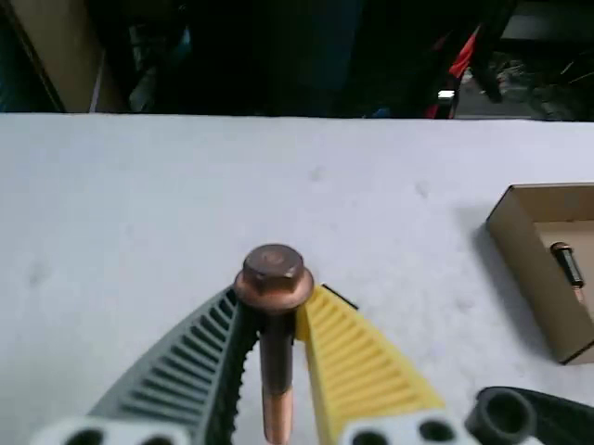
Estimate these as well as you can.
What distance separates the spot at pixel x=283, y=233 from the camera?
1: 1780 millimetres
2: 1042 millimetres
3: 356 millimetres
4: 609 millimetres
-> 3
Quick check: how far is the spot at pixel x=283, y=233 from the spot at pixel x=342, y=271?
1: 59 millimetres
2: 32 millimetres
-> 1
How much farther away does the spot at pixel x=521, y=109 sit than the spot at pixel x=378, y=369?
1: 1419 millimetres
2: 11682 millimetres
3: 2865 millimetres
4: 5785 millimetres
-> 1
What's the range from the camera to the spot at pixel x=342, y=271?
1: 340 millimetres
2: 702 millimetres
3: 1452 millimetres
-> 1
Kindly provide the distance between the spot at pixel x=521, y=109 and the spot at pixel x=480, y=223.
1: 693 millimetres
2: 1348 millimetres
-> 2
